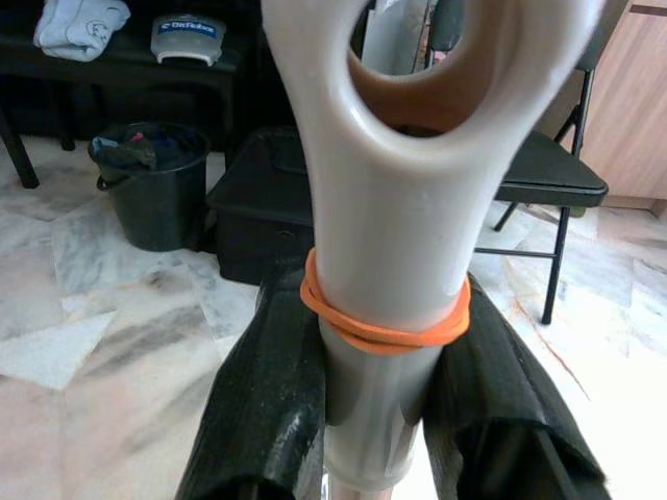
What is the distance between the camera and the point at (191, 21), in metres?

The depth is 1.126 metres.

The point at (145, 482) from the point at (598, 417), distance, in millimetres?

About 951 millimetres apart.

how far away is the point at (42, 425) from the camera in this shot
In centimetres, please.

It's 80.7 centimetres away.

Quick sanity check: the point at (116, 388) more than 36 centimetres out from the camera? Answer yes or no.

Yes

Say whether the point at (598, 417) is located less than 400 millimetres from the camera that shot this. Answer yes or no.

No

